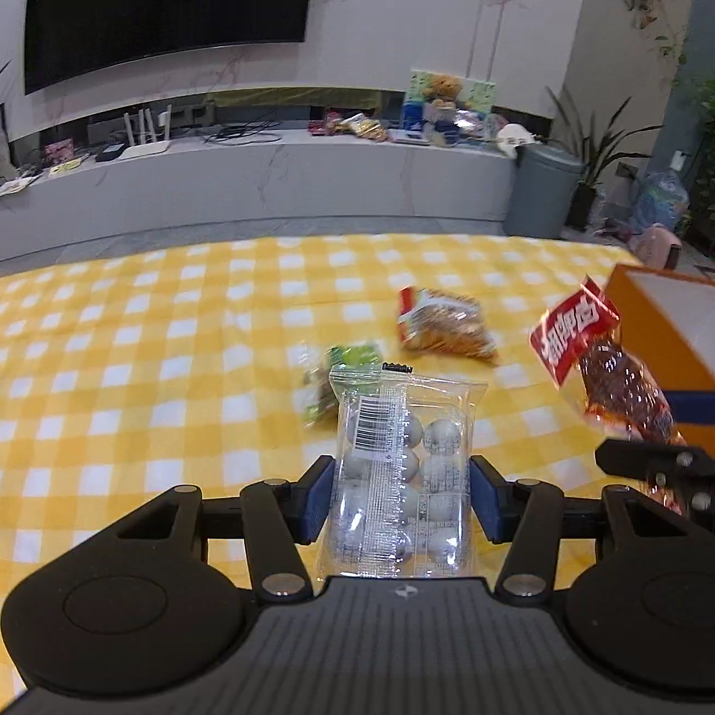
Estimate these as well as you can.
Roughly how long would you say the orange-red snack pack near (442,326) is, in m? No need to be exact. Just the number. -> 0.08
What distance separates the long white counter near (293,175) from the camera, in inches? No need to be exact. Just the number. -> 53
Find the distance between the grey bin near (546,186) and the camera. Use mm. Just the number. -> 1388
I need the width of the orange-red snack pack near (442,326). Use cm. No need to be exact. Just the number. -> 6
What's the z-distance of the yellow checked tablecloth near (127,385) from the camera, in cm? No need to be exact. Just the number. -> 30
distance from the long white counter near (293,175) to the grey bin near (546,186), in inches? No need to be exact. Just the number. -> 37
